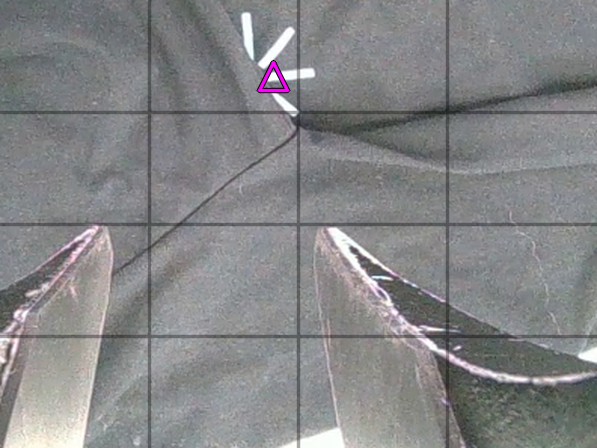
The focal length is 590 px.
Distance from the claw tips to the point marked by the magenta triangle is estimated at 12 cm.
